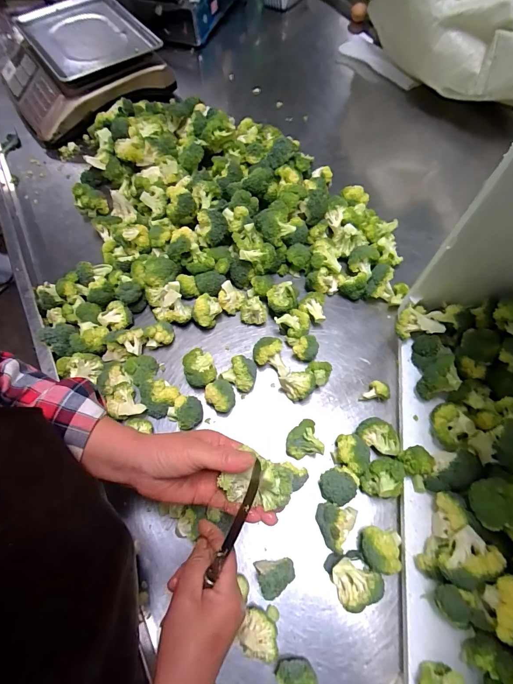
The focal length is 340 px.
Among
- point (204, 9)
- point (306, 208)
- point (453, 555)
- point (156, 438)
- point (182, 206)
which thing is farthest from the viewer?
point (204, 9)

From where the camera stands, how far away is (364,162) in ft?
2.98

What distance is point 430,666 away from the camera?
35.4cm

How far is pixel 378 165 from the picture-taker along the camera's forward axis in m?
0.90

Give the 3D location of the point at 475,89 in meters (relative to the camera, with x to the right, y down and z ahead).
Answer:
(0.448, -0.518, 0.720)

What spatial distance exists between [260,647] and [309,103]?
100.3 cm

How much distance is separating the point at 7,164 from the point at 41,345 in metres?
0.51

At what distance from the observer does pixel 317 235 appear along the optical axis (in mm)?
636

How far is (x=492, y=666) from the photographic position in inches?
13.27

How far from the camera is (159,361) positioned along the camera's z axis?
557mm

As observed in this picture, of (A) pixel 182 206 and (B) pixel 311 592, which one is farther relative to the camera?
(A) pixel 182 206

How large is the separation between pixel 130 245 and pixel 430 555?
62.8cm

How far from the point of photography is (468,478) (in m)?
0.41

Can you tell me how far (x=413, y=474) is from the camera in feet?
1.44

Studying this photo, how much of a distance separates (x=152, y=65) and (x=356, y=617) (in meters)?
1.06

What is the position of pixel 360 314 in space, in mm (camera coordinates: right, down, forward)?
(176, -47, 592)

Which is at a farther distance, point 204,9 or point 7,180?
point 204,9

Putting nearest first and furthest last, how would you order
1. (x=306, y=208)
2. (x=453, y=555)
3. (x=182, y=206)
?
(x=453, y=555) < (x=182, y=206) < (x=306, y=208)

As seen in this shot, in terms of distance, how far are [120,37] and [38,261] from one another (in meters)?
0.56

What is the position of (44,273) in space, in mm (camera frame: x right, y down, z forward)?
(-399, -129, 634)

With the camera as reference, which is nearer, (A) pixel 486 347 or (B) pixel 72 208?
(A) pixel 486 347

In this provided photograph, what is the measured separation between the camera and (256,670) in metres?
0.39

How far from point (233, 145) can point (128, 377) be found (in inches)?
18.65
